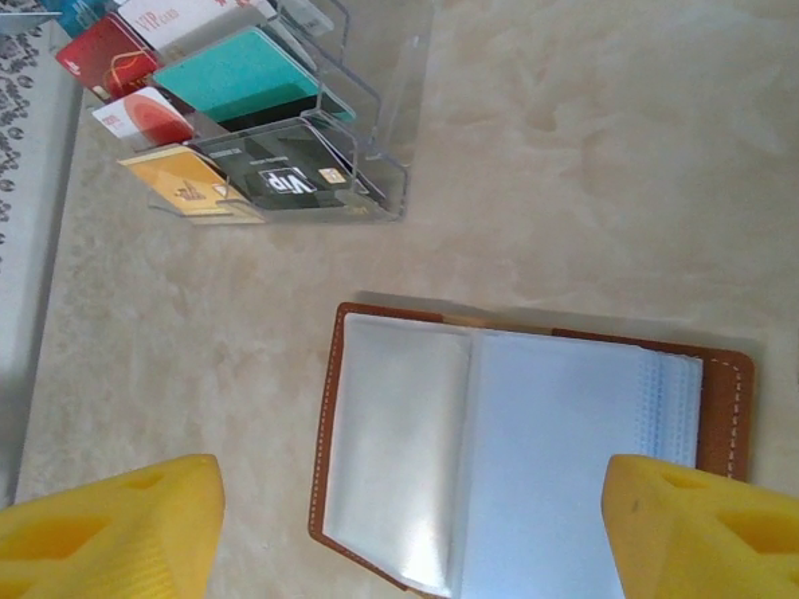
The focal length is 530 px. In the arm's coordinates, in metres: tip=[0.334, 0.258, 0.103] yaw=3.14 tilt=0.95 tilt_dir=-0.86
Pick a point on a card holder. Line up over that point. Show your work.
Card holder: at (545, 464)
Going straight down, the gripper lands at: (598, 446)
Error right in the image ≈ -0.018 m
Error up in the image ≈ -0.006 m
Image right, in the arm's axes = (cos(yaw), sin(yaw)) = (cos(3.14), sin(3.14)) = (-1.000, 0.002)
Image up, in the arm's axes = (-sin(yaw), cos(yaw)) = (-0.002, -1.000)
Move = error right × image right + error up × image up = -0.018 × (-1.000, 0.002) + (-0.006) × (-0.002, -1.000) = (0.018, 0.006) m
Goal = tip + move = (0.334, 0.258) + (0.018, 0.006) = (0.352, 0.264) m
Distance to move = √(0.018² + 0.006²) = 0.019 m
Already lined up (within 0.02 m)? 0.019 < 0.02, so yes
